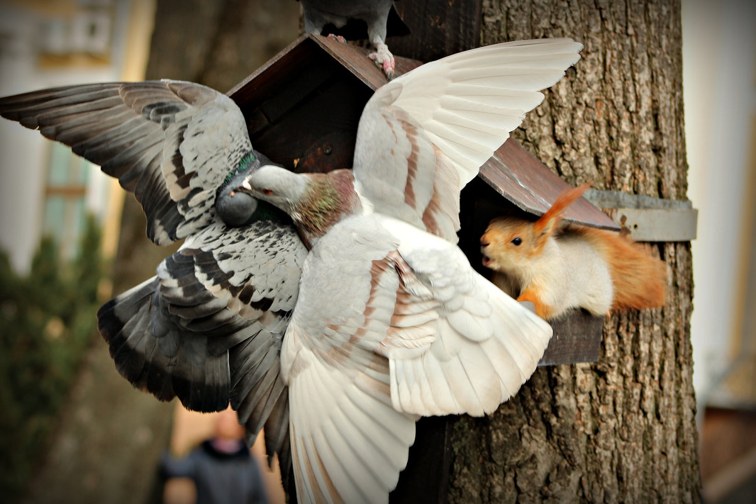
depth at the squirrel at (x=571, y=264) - 74.1 cm.
